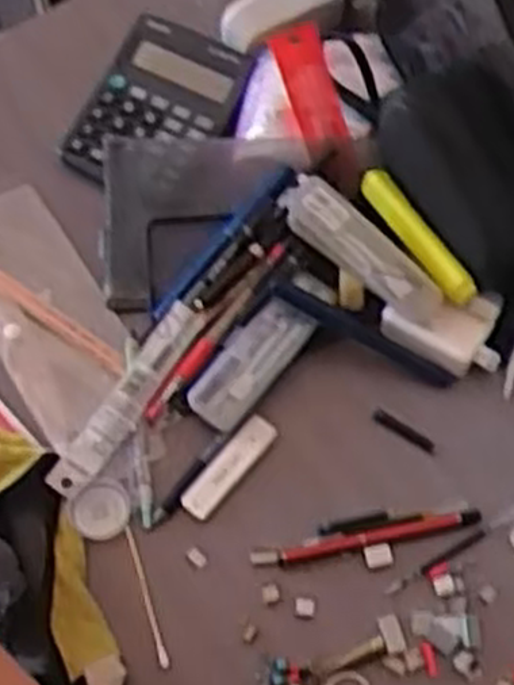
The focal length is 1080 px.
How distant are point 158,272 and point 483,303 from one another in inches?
8.92

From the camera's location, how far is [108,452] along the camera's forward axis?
70.2 centimetres

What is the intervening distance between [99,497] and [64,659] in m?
0.116

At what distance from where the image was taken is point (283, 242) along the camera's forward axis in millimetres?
750

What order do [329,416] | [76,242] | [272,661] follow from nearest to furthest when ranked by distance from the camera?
1. [272,661]
2. [329,416]
3. [76,242]

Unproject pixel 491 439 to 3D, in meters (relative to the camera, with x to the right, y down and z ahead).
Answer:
(0.158, 0.065, 0.728)

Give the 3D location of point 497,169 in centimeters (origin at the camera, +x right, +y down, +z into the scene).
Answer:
(15.9, -11.3, 73.6)

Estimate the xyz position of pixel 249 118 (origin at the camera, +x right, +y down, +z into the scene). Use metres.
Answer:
(-0.006, -0.157, 0.788)

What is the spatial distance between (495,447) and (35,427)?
30.8 cm

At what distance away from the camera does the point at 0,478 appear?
2.260 ft

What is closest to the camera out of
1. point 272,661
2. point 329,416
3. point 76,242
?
point 272,661

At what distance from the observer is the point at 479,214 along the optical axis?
0.746m

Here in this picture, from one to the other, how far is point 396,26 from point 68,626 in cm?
46.2

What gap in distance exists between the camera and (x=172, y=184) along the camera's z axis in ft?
2.631

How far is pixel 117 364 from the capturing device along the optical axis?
738 mm

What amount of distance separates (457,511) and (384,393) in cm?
9.5

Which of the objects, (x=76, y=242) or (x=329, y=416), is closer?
(x=329, y=416)

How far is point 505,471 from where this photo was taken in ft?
2.345

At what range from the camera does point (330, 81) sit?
0.764 metres

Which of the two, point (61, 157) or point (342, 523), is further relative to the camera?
point (61, 157)

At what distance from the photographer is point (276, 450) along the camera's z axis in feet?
2.340

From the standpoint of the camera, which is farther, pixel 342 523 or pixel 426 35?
pixel 426 35

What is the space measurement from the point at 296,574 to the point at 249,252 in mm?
221
